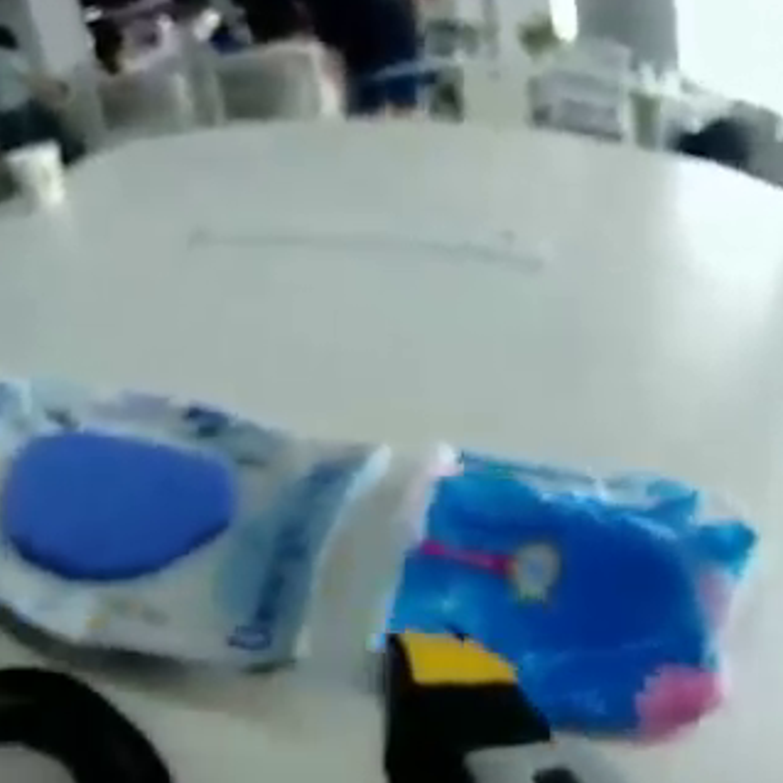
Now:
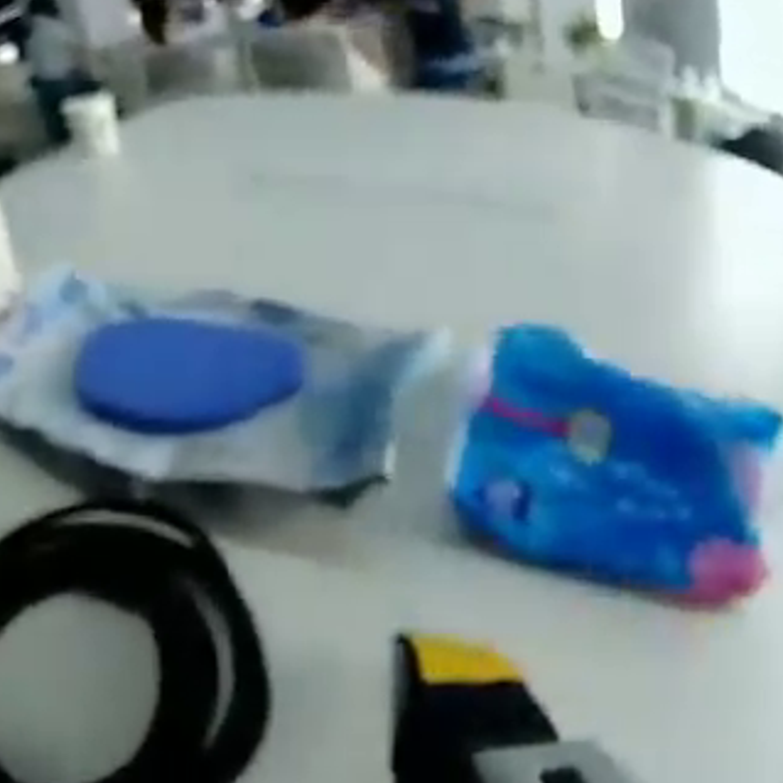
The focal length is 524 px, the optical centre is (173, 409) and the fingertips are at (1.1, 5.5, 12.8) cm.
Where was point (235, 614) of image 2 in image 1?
out of view
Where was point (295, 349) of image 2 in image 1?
[225, 473]
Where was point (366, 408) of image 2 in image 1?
[286, 569]
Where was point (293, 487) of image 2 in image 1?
[209, 659]
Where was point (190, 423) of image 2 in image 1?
[113, 570]
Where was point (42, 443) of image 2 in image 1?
out of view
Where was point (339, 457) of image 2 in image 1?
[256, 631]
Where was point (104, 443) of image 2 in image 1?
[27, 592]
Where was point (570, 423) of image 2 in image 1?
[513, 560]
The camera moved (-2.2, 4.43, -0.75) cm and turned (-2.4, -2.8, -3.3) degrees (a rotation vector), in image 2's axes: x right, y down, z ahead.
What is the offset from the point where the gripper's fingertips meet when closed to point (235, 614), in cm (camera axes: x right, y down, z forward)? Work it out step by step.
Match in image 1: out of view, so can't triangulate
Depth ≈ 13.2 cm
Right of the camera ≈ 1.7 cm
Down from the camera ≈ 5.5 cm
From the fingertips = (right, down, depth) - fingertips = (1.7, 5.5, 13.2) - (1.1, 5.5, 12.8) = (0.6, 0.0, 0.4) cm
Between the fingers? yes
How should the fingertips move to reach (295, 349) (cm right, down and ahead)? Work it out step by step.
Match in image 1: (225, 473)
Lens distortion: small
Corrected for the turn = (225, 473) rotated by (2.4, 2.8, 3.3) degrees = (248, 455)
Parallax in y = 455 - 349 = 106 px
Pixels from centre = 455 - 409 = 46 px
Depth = (focal length × move down - pixels from centre × move ahead) / parallax = (524 × 4.43 - 46 × (-0.75)) / 106 = (2321.32 - (-34.5)) / 106 = 2355.82 / 106 = 22.2 cm
Right of the camera = (x - centre x) × depth / focal length = (295 - 173) × 22.2 / 524 = 5.2 cm
Down from the camera = (y - centre y) × depth / focal length = (349 - 409) × 22.2 / 524 = -2.5 cm
From the fingertips = (right, down, depth) - fingertips = (5.2, -2.5, 22.2) - (1.1, 5.5, 12.8) = (4.1, -8.0, 9.4) cm
Between the fingers? no
